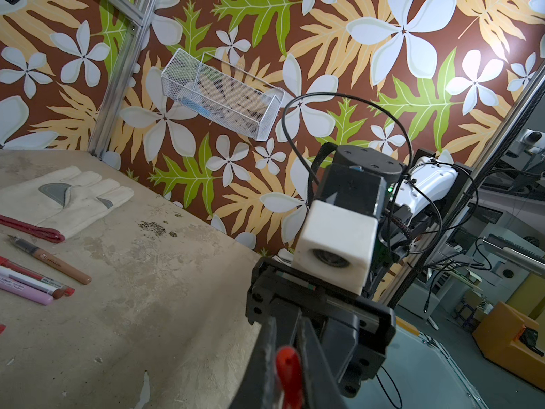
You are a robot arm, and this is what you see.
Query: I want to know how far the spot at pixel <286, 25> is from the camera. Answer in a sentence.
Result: Its depth is about 24.4 inches.
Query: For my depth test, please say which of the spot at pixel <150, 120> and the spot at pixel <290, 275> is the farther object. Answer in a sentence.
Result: That's the spot at pixel <150, 120>.
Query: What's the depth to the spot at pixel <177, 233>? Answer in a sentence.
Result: It's roughly 22.5 inches from the lens.
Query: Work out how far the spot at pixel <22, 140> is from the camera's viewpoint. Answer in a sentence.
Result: That's 22.5 inches.
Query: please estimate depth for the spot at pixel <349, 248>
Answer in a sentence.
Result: I'd say 3.6 inches.
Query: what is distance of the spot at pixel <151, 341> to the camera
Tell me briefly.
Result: About 12.6 inches.
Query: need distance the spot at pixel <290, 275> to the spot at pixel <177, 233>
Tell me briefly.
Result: Close to 18.7 inches.
